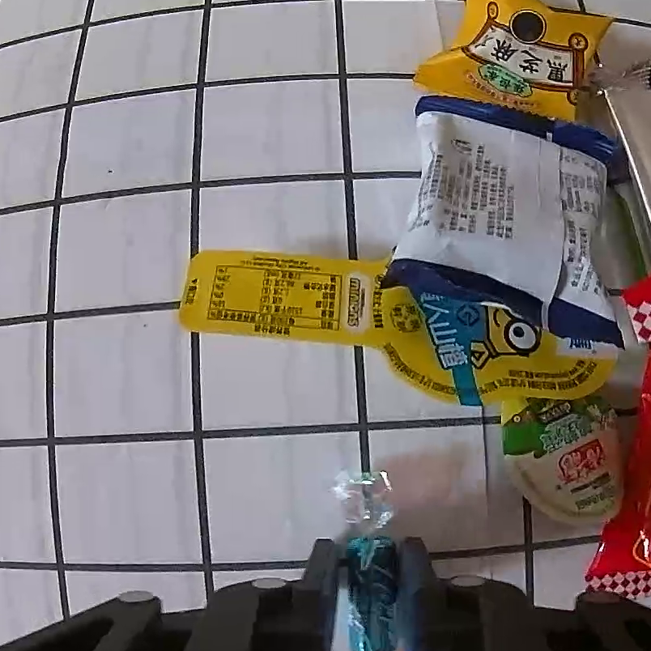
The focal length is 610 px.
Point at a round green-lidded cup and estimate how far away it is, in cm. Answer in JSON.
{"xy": [563, 461], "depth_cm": 15.9}
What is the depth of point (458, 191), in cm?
15.6
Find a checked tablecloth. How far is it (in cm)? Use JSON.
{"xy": [48, 274], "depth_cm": 16.8}
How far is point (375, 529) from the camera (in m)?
0.165
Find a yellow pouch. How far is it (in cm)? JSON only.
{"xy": [397, 332], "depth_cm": 15.5}
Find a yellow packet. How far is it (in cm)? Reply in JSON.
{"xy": [515, 53], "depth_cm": 16.2}
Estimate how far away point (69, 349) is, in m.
0.167
